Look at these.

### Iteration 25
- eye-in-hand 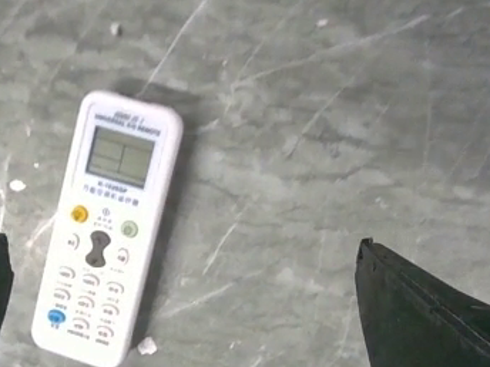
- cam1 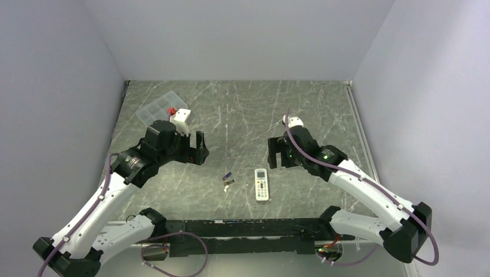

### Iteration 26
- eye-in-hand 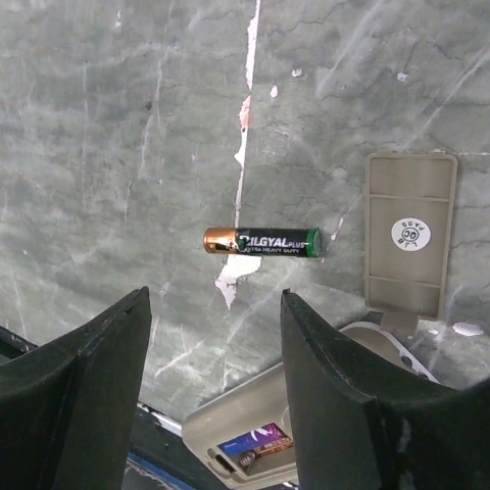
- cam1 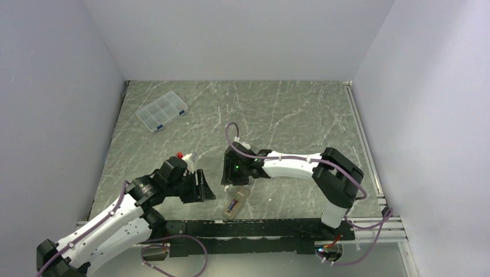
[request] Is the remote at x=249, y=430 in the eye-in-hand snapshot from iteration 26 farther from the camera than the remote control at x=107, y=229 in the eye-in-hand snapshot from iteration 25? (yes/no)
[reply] No
